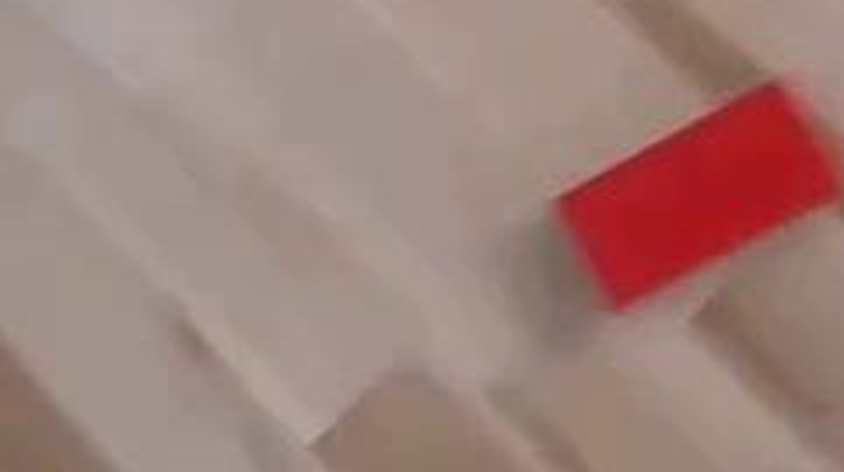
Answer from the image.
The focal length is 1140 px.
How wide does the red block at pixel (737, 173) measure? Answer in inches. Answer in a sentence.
From the image, the width of the red block at pixel (737, 173) is estimated at 1.2 inches.
